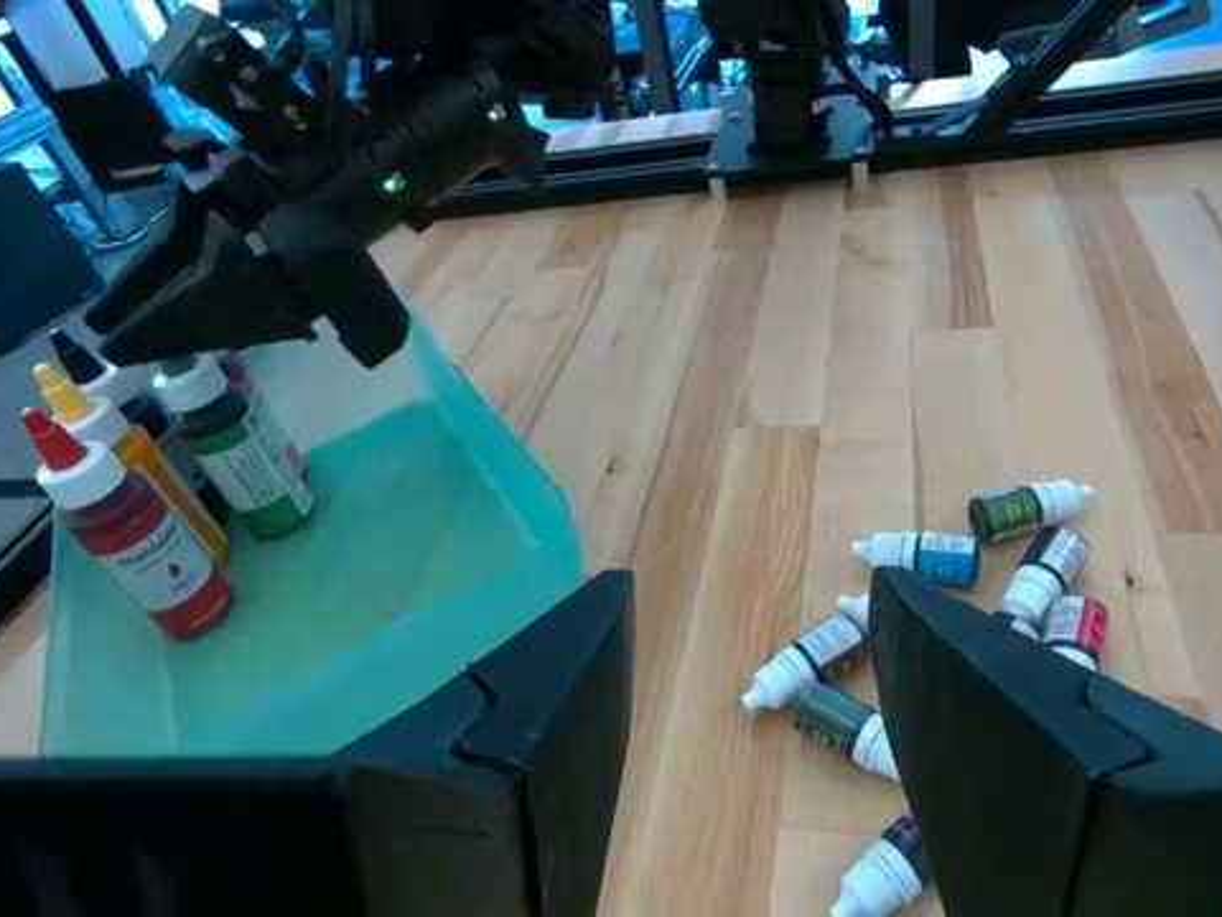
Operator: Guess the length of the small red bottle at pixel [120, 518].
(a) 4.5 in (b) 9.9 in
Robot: (a)
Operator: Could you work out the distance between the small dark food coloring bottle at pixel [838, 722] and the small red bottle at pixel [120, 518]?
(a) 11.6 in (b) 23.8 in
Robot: (a)
